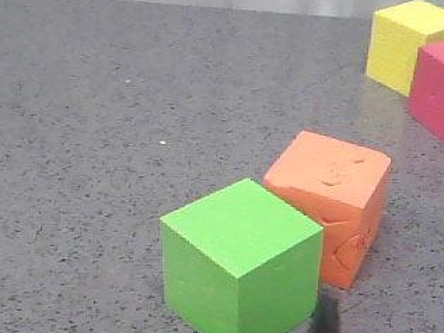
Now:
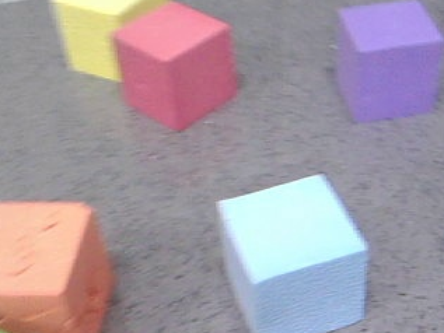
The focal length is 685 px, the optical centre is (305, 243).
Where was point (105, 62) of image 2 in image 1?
[399, 74]
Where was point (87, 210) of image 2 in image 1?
[388, 159]
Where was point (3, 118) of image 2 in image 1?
[304, 94]
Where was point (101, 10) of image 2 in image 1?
[414, 28]
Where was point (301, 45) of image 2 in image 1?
out of view
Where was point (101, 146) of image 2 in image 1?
[381, 136]
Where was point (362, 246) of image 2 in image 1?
out of view
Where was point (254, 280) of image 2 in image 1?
out of view
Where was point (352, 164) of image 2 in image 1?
out of view
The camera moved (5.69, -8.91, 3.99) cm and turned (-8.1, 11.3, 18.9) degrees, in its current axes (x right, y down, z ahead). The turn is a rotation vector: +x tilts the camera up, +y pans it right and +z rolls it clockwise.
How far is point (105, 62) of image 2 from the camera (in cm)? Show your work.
Same point in image 1: (399, 74)
Lens distortion: small
With the camera's turn undone = (399, 74) rotated by (8.1, -11.3, -18.9) degrees = (188, -32)
Disparity in y = -32 - 62 = -94 px
Pixels from centre = -32 - 243 = -275 px
Depth = (focal length × move down - pixels from centre × move ahead) / disparity = (685 × (-8.91) - (-275) × 3.99) / (-94) = (-6103.35 - (-1097.25)) / (-94) = -5006.1 / (-94) = 53.3 cm
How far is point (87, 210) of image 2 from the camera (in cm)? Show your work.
Same point in image 1: (388, 159)
Lens distortion: small
With the camera's turn undone = (388, 159) rotated by (8.1, -11.3, -18.9) degrees = (206, 59)
Disparity in y = 59 - 210 = -151 px
Pixels from centre = 59 - 243 = -184 px
Depth = (focal length × move down - pixels from centre × move ahead) / disparity = (685 × (-8.91) - (-184) × 3.99) / (-151) = (-6103.35 - (-734.16)) / (-151) = -5369.19 / (-151) = 35.6 cm
